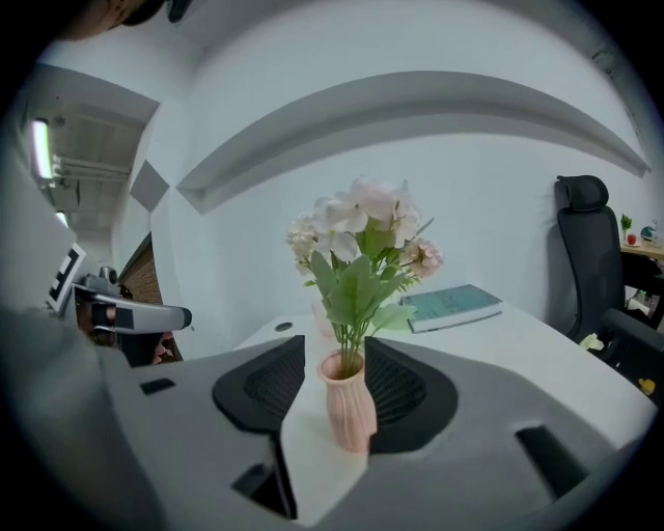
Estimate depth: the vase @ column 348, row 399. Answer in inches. 4.4 in
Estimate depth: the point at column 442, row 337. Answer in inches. 11.4 in
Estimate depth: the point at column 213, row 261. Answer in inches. 29.2 in
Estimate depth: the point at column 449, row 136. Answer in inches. 15.6 in
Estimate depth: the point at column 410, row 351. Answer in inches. 3.1 in
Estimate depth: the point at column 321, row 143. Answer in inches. 20.7 in
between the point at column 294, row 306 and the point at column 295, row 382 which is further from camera the point at column 294, row 306
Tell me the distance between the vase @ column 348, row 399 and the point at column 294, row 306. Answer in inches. 21.4 in
